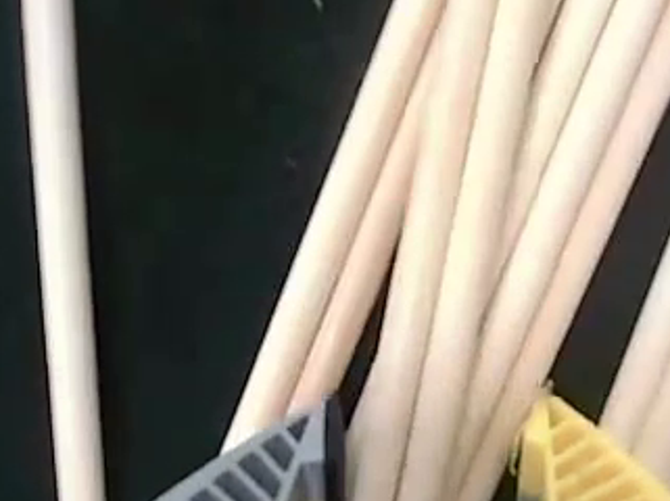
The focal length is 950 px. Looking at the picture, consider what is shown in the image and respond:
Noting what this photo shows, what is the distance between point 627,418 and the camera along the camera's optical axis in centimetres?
11.9

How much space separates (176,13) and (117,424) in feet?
0.178

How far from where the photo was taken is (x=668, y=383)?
0.381 ft

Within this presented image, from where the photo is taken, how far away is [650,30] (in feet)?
0.361

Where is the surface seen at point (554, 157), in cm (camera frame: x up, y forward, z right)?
(1.1, 11.5, 2.7)

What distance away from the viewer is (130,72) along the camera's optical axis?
0.119m

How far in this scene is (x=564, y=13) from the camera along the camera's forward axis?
4.45 inches

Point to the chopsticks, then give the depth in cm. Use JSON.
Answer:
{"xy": [656, 109], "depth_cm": 11.2}

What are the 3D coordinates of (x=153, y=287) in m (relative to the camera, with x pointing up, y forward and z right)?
(-0.005, 0.124, -0.023)

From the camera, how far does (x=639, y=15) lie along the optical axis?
0.110m

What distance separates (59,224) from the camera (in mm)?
122

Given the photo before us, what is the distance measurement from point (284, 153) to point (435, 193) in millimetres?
19

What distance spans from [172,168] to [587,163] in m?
0.051

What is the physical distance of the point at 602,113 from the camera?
11.2cm
